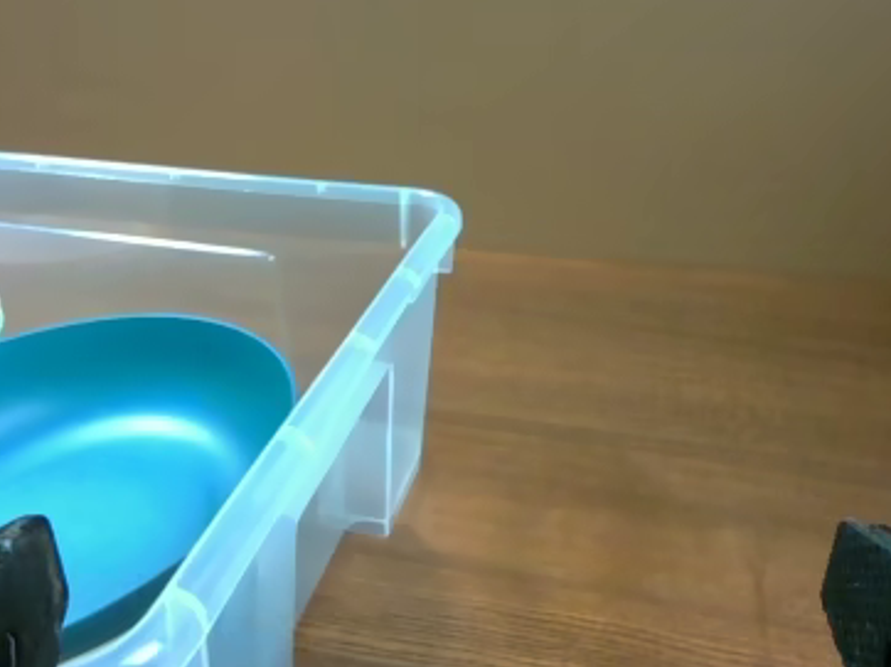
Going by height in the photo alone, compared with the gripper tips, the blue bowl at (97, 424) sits higher.
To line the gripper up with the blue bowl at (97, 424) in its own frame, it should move 17.5 centimeters to the left and 15.3 centimeters down.
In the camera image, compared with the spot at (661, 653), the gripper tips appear higher.
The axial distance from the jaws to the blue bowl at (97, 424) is 23.7 centimeters.
